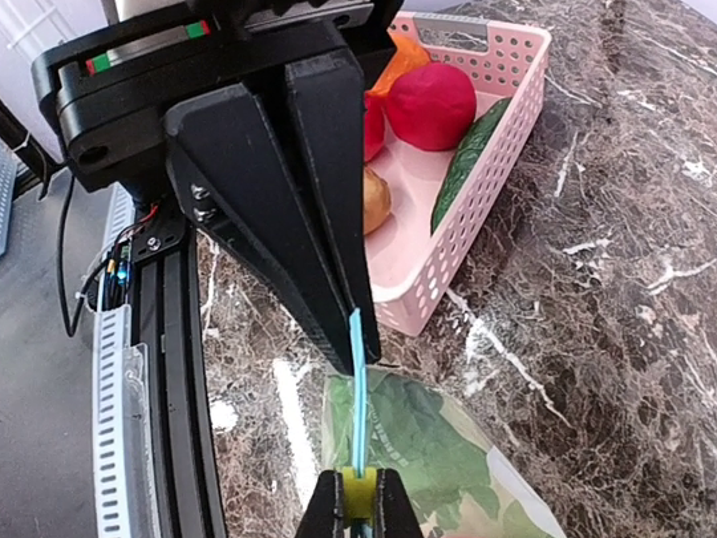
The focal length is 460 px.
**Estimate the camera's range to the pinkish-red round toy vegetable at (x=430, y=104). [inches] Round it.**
The pinkish-red round toy vegetable at (x=430, y=104) sits about 14 inches away.

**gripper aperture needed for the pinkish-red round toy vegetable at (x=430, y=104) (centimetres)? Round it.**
7 centimetres

